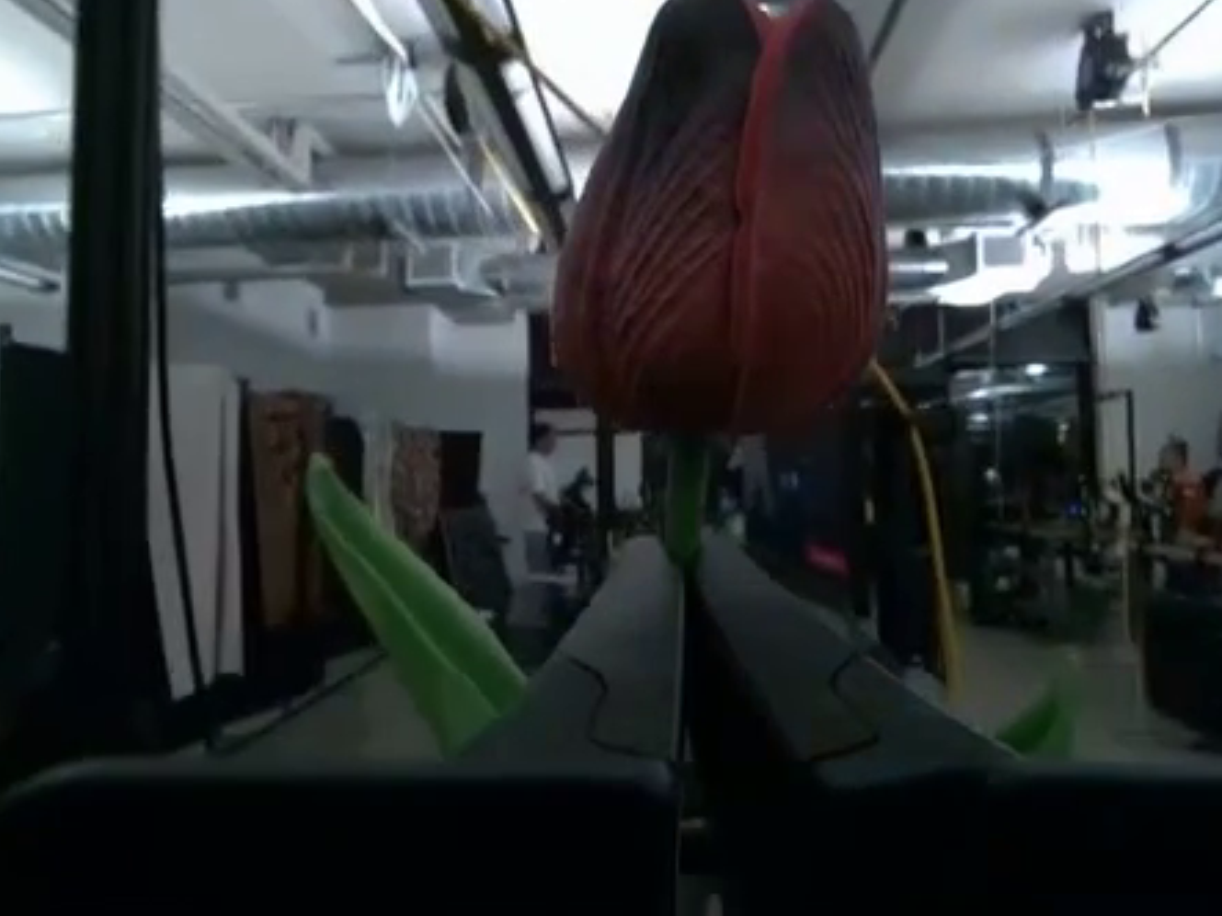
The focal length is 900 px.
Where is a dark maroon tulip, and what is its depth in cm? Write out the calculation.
Location: (735, 186)
Endpoints: (690, 435), (774, 13)
Size in the image = √((774 - 690)² + (435 - 13)²) = 430 px
Actual size ≈ 4.7 cm
Distance from the camera = focal length · actual size / size in the image = 900 · 4.7 / 430 = 9.8 cm
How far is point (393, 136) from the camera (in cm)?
437.8
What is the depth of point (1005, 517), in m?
5.454
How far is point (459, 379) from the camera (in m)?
5.305
